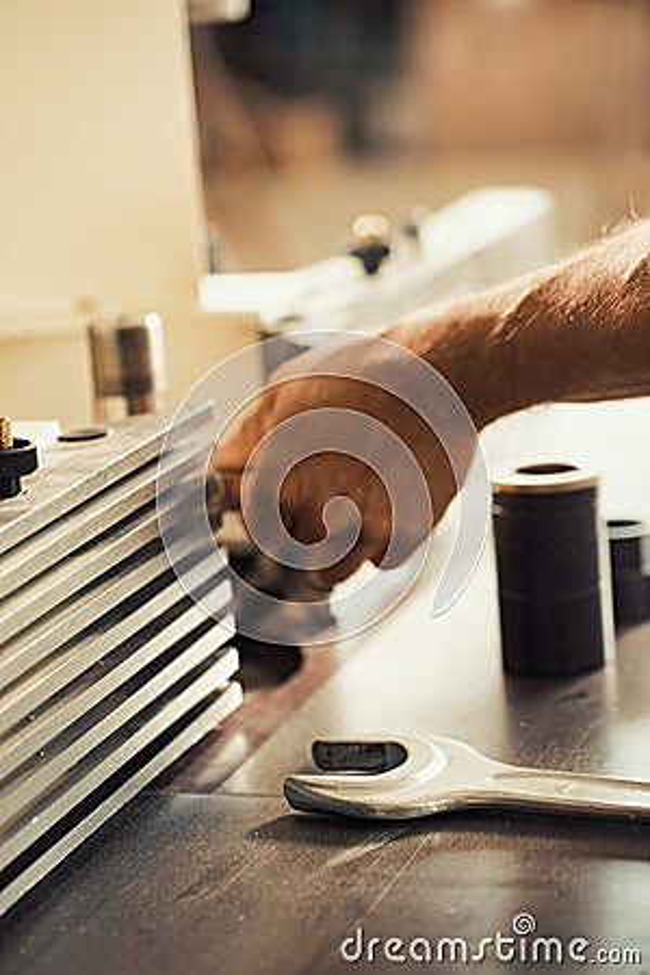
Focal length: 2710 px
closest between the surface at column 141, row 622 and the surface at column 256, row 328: surface at column 141, row 622
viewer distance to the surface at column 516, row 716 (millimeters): 1095
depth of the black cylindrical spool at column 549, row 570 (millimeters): 1131
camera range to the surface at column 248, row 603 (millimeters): 1194
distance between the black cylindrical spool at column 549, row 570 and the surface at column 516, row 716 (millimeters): 69
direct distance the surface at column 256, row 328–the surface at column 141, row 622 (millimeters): 279
